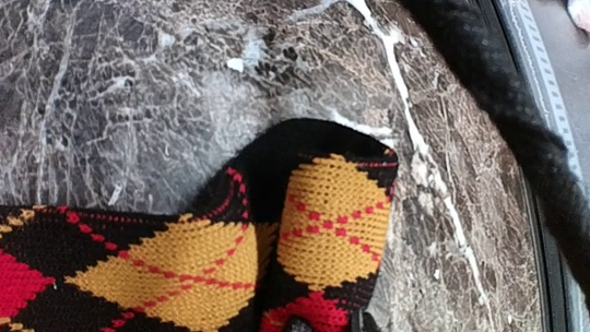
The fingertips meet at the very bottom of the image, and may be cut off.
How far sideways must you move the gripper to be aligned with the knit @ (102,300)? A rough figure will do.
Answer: 0.05 m to the left
